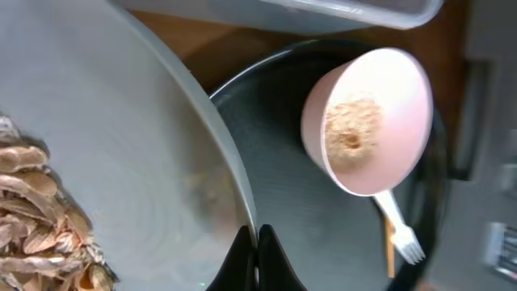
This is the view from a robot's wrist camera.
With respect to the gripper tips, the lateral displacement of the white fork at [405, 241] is 177 mm right.
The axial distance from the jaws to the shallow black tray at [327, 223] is 140 mm.
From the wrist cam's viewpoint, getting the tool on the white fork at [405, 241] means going down.
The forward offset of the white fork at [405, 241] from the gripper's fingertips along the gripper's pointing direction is 164 mm.
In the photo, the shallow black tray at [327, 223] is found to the right of the gripper.
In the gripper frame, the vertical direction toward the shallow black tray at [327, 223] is down.
